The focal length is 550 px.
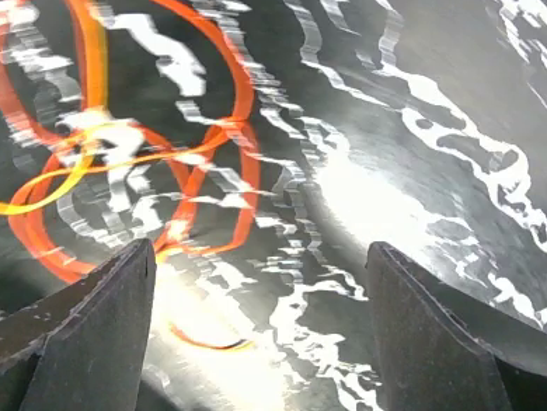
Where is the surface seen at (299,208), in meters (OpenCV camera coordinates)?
(0.014, 0.001, 0.301)

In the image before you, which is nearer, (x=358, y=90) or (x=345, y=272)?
(x=358, y=90)

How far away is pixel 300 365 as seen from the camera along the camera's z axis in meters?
0.325

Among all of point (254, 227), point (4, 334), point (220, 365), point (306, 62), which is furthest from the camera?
point (220, 365)

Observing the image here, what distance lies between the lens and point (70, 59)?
279 mm

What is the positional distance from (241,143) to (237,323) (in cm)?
10.4

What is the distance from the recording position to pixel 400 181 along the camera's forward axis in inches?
11.74

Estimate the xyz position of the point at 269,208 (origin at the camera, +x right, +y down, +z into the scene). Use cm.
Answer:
(-0.2, 0.1, 30.1)

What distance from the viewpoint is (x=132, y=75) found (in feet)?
0.923

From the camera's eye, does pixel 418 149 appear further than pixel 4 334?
Yes

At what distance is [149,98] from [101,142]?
0.035 meters

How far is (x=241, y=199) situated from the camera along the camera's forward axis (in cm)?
29.9

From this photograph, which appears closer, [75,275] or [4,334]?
[4,334]

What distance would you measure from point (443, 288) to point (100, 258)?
238 millimetres

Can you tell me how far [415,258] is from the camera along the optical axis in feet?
1.016

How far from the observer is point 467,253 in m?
0.310

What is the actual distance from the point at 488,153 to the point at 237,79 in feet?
0.459

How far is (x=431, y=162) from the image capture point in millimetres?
296

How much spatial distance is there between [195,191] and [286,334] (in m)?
0.098

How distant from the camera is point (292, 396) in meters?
0.330

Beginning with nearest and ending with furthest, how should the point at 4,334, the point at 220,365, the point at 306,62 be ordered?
1. the point at 4,334
2. the point at 306,62
3. the point at 220,365

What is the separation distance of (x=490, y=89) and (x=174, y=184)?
175 mm

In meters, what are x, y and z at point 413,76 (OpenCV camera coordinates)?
(0.073, -0.067, 0.284)
